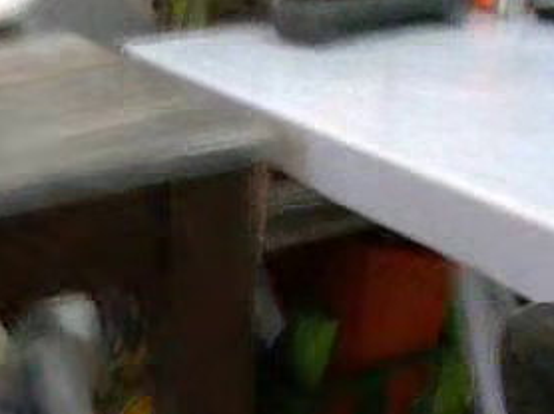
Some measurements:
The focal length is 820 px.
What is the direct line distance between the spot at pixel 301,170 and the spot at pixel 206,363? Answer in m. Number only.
0.150
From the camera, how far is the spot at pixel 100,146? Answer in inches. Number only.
18.5
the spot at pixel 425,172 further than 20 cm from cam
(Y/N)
Y.
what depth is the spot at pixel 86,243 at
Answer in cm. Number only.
46.4
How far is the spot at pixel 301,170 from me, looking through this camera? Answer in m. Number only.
0.527
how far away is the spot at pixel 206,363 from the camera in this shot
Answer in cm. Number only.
55.5
